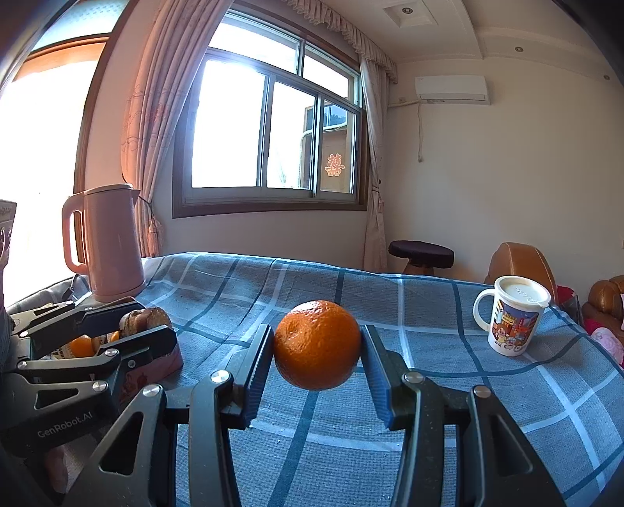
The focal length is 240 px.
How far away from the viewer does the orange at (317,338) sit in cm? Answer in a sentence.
It's roughly 10.2 centimeters from the lens.
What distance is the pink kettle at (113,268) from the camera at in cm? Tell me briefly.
Looks like 35.1 centimeters.
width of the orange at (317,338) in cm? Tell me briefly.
Just about 4.1 centimeters.
